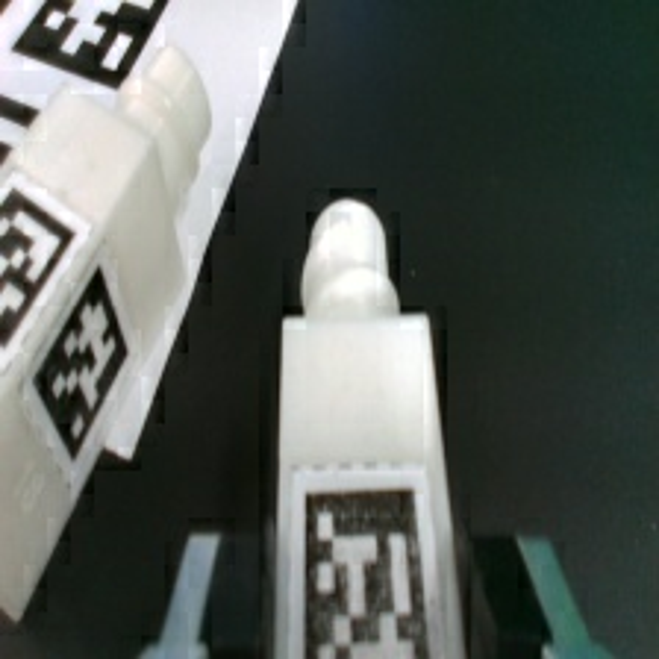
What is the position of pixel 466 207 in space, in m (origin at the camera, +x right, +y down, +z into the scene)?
(0.043, -0.022, 0.153)

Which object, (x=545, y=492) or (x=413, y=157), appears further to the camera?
(x=413, y=157)

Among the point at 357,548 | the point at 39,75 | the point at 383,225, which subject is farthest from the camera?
the point at 39,75

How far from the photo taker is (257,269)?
143 mm

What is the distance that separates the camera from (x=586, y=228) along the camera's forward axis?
15.0 centimetres

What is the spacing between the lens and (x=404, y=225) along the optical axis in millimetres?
150

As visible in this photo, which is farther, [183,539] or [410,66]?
[410,66]

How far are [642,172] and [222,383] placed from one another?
146 mm

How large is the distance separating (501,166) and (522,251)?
0.88 inches

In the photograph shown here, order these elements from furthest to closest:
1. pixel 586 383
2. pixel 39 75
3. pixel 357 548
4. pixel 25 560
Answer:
pixel 39 75 → pixel 586 383 → pixel 25 560 → pixel 357 548

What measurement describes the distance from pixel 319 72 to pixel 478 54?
2.46 inches

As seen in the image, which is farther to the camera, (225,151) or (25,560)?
(225,151)

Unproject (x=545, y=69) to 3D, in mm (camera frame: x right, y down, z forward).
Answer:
(81, -55, 180)

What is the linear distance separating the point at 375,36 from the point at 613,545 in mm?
130

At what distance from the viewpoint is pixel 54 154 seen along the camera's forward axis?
11.4cm

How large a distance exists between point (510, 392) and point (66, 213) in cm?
11.5

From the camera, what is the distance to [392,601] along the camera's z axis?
0.221ft

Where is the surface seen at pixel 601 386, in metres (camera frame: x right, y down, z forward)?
(0.074, 0.010, 0.129)

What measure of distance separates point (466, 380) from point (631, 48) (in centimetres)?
12.1

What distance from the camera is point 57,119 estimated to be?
0.118 m

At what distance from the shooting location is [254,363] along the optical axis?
13.1 cm

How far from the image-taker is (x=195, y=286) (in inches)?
5.52

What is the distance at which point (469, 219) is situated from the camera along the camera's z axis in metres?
0.151
